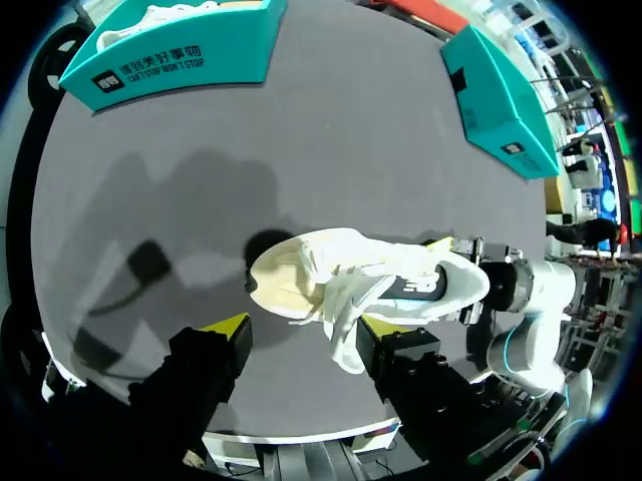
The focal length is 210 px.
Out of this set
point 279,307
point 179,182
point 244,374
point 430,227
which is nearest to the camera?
point 279,307

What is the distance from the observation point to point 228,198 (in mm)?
249

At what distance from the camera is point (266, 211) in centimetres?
25.9

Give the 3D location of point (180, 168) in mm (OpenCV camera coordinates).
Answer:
(-181, -96, 234)

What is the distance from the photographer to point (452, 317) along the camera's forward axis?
25.0 centimetres

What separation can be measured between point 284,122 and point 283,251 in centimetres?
17.4

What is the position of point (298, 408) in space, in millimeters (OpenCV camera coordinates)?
(-27, 290, 280)

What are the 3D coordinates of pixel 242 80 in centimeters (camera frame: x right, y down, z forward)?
(-10.5, -23.3, 23.3)

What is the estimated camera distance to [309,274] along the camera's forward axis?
21.2cm

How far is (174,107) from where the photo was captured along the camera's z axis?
223 millimetres

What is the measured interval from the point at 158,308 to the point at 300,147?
0.302 metres

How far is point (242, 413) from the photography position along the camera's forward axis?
0.859 feet

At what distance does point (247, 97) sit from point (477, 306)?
1.475 ft

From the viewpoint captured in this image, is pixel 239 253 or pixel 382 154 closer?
pixel 239 253

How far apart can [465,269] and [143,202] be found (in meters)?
0.439

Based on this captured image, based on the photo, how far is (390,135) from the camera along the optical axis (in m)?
0.285

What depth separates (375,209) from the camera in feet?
0.937

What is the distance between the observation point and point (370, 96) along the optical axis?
0.276 m

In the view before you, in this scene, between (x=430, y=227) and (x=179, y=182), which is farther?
(x=430, y=227)

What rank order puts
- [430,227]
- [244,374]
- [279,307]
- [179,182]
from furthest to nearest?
1. [430,227]
2. [244,374]
3. [179,182]
4. [279,307]

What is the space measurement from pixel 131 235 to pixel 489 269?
52.9 centimetres

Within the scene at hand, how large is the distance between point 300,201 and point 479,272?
0.245m

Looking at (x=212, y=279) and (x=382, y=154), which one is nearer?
(x=212, y=279)
